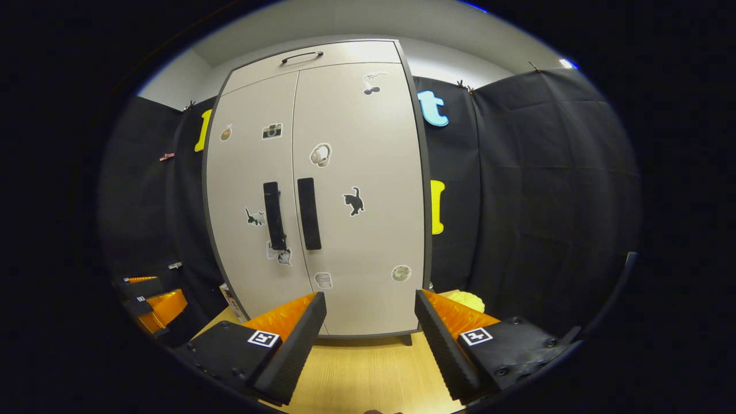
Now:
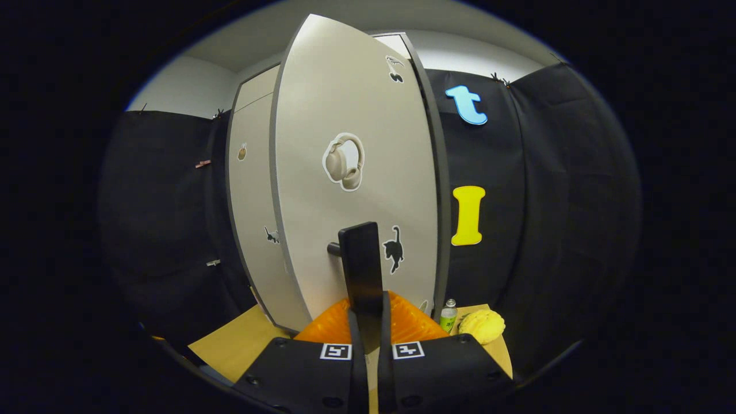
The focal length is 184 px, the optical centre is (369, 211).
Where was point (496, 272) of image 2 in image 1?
[458, 255]
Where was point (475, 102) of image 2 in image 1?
[438, 106]
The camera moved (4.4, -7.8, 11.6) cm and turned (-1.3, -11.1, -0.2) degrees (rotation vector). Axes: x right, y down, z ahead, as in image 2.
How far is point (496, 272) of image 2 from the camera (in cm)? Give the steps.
Match in image 1: (458, 255)
Lens distortion: too large to triangulate
Depth by eye: about 73.3 cm
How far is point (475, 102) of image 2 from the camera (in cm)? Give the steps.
Match in image 1: (438, 106)
Lens distortion: too large to triangulate
Depth by eye: about 63.3 cm
